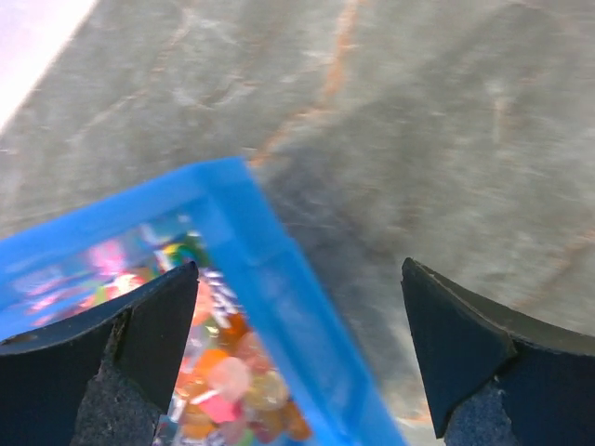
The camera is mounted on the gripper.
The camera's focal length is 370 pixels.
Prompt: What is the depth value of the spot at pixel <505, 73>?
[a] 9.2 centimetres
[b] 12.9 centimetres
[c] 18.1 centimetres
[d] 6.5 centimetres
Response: b

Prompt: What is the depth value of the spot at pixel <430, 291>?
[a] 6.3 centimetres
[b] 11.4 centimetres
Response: b

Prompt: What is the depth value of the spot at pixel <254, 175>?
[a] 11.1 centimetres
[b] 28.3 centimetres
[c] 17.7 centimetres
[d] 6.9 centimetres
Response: c

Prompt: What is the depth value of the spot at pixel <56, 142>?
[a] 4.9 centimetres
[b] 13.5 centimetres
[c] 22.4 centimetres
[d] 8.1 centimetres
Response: c

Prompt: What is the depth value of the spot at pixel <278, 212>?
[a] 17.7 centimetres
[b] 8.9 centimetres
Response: a

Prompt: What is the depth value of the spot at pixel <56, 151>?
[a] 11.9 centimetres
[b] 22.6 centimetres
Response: b

